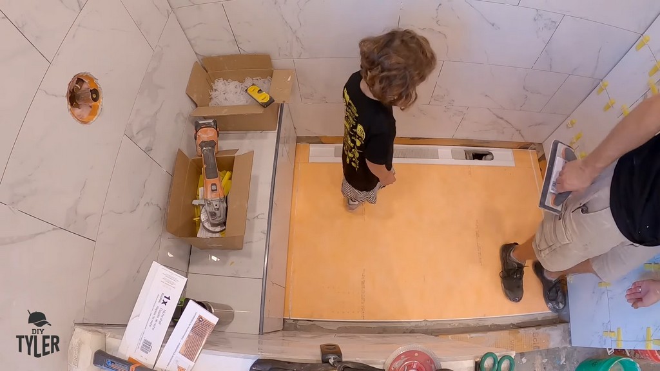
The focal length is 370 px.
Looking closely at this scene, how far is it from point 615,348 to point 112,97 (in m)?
2.11

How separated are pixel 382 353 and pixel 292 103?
4.14ft

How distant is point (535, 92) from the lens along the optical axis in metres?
1.67

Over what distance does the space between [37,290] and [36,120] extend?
0.38 meters

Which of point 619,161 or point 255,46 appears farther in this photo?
point 255,46

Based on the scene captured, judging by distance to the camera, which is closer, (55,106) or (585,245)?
(55,106)

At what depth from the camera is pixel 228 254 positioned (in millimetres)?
1468

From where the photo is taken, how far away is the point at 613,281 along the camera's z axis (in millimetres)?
1521

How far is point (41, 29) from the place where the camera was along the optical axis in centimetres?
86

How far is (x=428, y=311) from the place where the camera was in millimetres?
1771

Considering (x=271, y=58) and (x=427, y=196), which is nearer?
(x=271, y=58)

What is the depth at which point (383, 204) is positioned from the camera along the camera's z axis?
6.40 ft

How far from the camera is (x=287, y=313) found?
1770 mm

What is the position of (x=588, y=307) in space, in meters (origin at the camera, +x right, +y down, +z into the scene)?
(1.15, 0.55, 1.65)

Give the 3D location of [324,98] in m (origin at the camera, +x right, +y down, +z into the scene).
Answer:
(-0.03, -0.41, 1.76)

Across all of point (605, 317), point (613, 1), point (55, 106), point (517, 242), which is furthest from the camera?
point (517, 242)

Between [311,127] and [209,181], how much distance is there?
0.80 m

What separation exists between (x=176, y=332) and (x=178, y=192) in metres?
0.64

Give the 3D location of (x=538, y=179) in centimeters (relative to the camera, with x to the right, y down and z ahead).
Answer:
(114, -3, 202)

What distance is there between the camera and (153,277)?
897 millimetres

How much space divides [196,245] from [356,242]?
81 centimetres

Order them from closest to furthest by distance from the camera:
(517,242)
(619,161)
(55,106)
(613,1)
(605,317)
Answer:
(55,106) < (619,161) < (613,1) < (605,317) < (517,242)

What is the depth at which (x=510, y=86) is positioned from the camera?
1.64m
